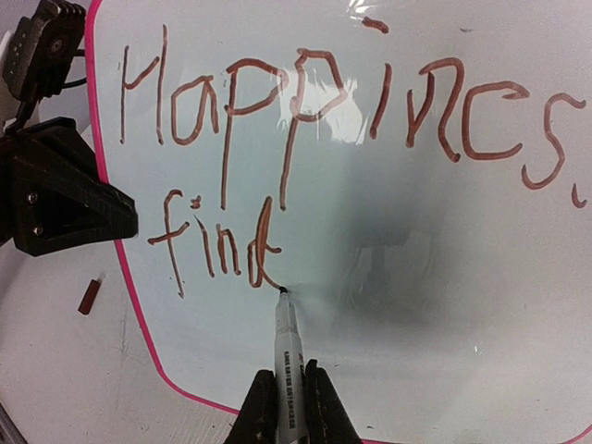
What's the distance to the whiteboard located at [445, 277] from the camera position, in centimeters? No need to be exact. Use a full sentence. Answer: From where the picture was taken, the whiteboard located at [445, 277] is about 12 centimetres away.
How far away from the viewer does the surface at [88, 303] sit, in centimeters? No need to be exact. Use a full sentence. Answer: As far as I can tell, the surface at [88, 303] is 30 centimetres from the camera.
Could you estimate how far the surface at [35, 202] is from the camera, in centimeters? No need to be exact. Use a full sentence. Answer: Relative to the camera, the surface at [35, 202] sits at a depth of 13 centimetres.
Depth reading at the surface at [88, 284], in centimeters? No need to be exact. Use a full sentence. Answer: The camera is separated from the surface at [88, 284] by 33 centimetres.
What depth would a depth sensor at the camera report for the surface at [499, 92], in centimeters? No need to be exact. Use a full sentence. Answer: In this image, the depth of the surface at [499, 92] is roughly 8 centimetres.
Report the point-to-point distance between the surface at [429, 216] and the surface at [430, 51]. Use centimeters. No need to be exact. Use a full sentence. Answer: A straight line from the surface at [429, 216] to the surface at [430, 51] would be 6 centimetres long.
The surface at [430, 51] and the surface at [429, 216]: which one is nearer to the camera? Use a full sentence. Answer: When the surface at [430, 51] and the surface at [429, 216] are compared by distance to the camera, the closer is the surface at [430, 51].
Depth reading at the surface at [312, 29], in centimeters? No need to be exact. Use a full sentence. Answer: In this image, the depth of the surface at [312, 29] is roughly 9 centimetres.
